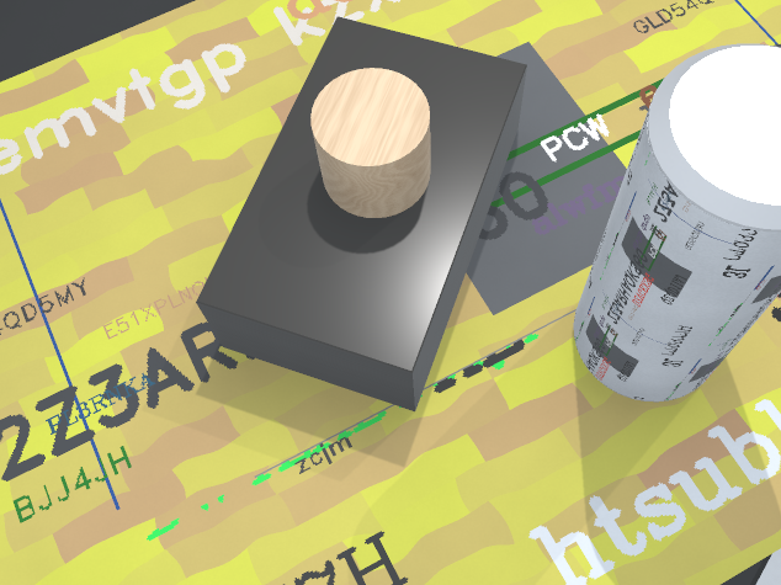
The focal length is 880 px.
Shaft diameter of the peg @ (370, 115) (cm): 3.8 cm
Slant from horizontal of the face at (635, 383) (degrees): 90 degrees
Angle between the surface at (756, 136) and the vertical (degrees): 90 degrees
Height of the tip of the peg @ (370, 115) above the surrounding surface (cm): 3.3 cm
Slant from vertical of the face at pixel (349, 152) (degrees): 90 degrees
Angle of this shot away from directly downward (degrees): 25 degrees
